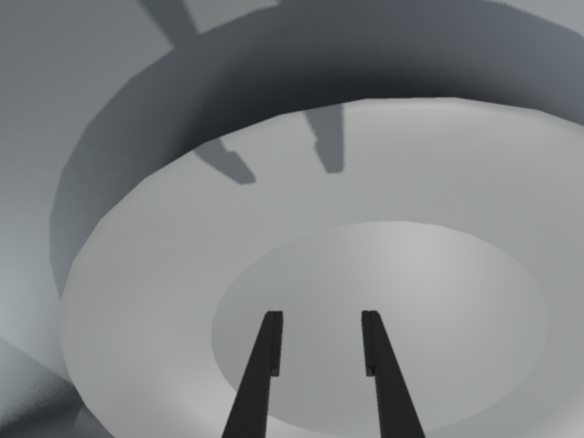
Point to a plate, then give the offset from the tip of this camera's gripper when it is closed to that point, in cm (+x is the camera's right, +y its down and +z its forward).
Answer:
(417, 228), offset (3.6, -2.3, 3.3)

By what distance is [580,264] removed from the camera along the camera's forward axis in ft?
0.54

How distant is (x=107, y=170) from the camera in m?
0.16

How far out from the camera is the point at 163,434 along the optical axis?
228mm

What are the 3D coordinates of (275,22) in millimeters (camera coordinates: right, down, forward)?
(-5, -54, 129)

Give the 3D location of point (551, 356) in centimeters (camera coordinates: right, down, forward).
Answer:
(11.3, 6.0, 20.0)

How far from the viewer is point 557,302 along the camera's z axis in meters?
0.18

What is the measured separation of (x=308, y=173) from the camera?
0.14m

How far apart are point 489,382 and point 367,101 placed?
162mm

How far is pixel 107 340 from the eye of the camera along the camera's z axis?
18.7 cm

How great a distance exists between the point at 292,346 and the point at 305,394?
37 millimetres

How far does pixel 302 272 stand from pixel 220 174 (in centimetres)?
5.9

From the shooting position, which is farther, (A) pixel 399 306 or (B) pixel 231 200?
(A) pixel 399 306

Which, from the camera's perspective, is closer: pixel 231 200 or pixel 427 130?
pixel 427 130

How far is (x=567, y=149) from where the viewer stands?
0.12 meters

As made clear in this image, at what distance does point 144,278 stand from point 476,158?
0.12m

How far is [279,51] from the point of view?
13.4cm

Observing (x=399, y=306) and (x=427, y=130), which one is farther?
(x=399, y=306)
